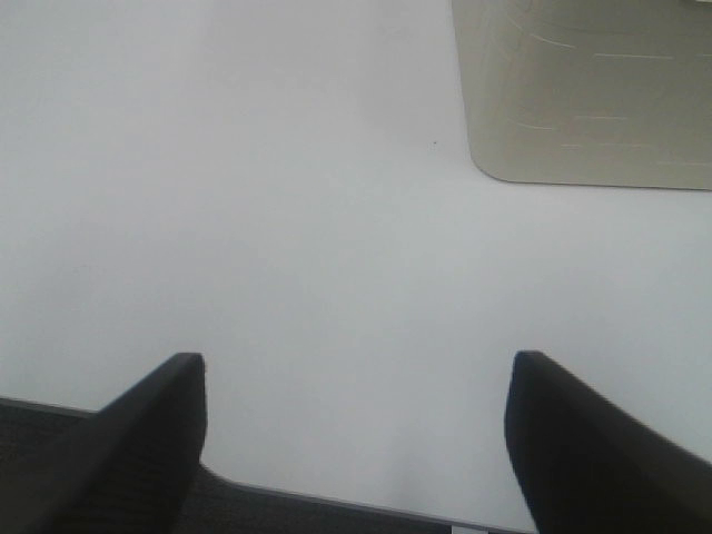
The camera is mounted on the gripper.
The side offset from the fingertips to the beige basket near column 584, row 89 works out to 147 millimetres to the right.
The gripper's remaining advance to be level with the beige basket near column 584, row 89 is 254 millimetres.
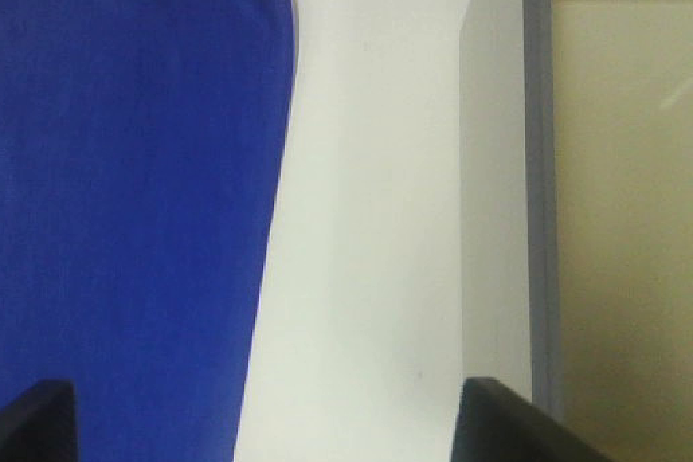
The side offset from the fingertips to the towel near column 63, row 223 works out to 132 millimetres to the left.
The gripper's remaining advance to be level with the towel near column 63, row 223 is 349 millimetres.
